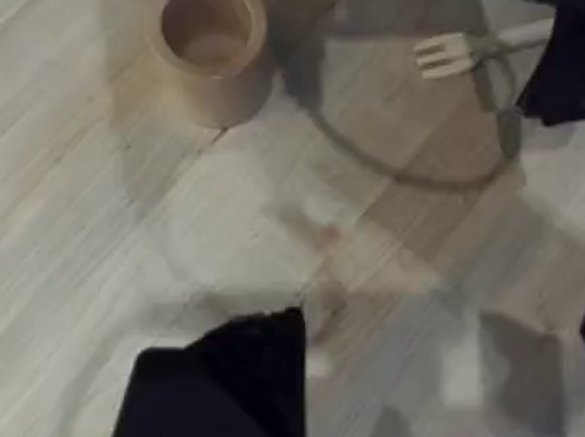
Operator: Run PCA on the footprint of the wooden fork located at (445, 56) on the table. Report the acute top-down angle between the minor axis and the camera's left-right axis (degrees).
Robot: roughly 72°
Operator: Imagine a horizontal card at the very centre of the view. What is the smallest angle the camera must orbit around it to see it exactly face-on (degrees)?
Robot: roughly 15°
